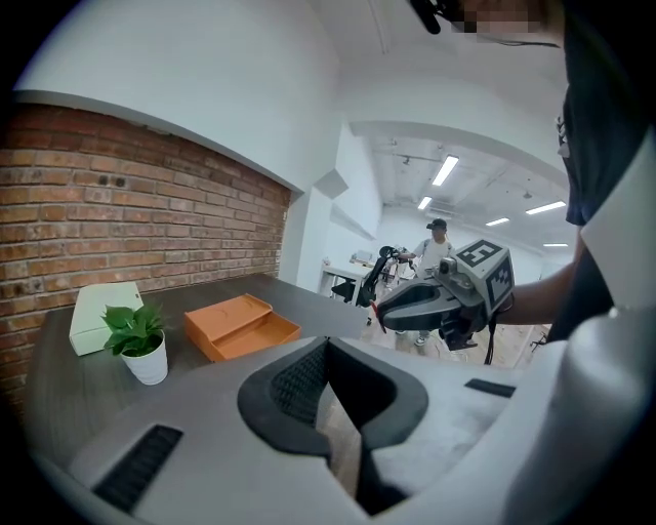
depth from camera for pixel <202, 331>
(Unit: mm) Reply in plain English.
Along the camera's viewing axis, pixel <202, 331> is 308 millimeters out.
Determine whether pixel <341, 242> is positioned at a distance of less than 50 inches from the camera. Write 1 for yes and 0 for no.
0
